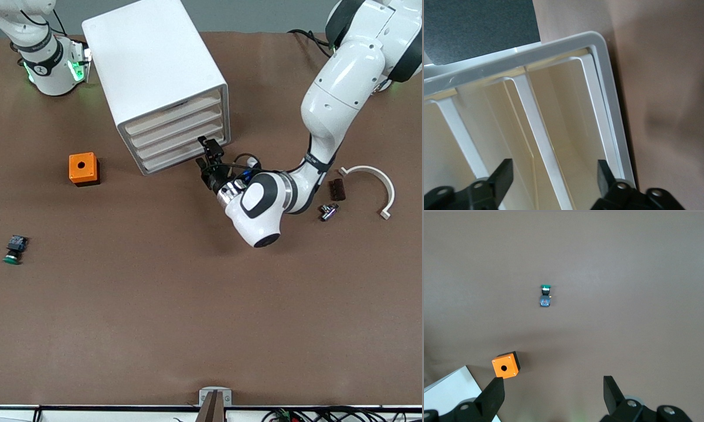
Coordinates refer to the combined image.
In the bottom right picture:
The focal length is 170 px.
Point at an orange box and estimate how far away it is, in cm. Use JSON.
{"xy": [506, 365], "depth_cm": 61.0}
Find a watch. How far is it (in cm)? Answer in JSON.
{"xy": [545, 296], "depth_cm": 62.2}
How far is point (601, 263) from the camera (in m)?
0.628
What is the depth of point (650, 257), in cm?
62.4
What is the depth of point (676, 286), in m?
0.635
